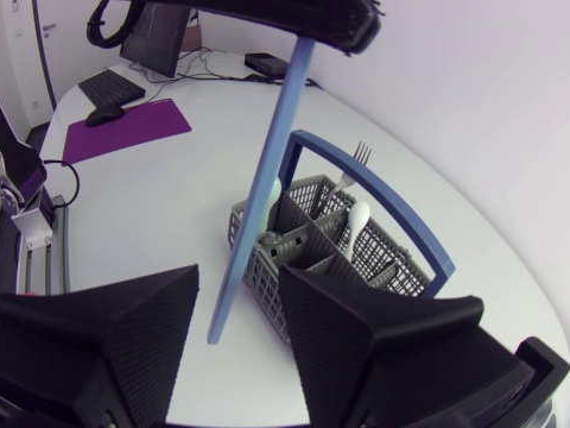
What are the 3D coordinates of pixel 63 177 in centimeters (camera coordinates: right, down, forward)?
(-48.9, -7.7, 45.0)

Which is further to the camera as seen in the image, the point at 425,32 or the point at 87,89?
the point at 87,89

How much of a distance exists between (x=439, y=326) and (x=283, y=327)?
272mm

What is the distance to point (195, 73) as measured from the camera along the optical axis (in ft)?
3.17

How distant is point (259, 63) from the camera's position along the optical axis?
1.00 meters

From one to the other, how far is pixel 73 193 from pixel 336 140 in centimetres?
64.8

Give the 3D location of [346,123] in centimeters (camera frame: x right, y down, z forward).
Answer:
(19.5, -27.5, 78.8)

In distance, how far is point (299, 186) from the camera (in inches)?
14.25

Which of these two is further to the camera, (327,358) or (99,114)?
(99,114)

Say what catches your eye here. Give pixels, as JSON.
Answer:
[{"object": "metal fork", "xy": [360, 151]}]

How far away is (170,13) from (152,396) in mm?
1019

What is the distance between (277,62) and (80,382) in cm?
117.0

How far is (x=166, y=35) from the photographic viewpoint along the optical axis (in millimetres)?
707

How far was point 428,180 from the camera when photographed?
2.111 feet

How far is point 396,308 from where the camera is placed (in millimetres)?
69

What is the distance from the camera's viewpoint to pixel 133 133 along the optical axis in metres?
0.59

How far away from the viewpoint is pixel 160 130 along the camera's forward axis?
619mm

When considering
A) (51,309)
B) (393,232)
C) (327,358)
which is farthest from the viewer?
(393,232)
